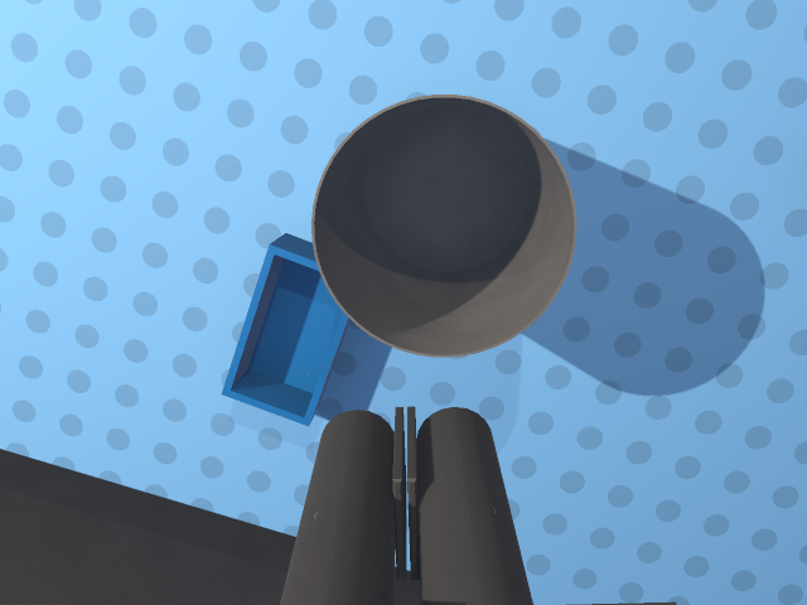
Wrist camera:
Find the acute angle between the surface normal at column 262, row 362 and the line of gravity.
Approximately 0 degrees
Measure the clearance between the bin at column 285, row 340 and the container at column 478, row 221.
Approximately 0.7 inches
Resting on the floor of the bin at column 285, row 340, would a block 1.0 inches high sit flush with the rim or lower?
Yes
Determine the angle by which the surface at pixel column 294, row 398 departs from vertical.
Approximately 0 degrees
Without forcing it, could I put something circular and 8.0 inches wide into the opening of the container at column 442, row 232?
No
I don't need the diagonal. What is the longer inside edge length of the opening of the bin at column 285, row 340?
Approximately 4.5 inches
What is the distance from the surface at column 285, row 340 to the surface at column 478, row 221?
Approximately 7.4 inches
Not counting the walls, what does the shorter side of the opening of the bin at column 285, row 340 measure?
Approximately 2.4 inches
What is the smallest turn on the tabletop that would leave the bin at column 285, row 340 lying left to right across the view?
Approximately 70 degrees
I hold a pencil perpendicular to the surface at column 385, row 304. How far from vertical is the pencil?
Approximately 90 degrees
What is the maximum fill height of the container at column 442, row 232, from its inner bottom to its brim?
Approximately 7.9 inches
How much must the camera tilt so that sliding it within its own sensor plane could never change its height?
Approximately 15 degrees
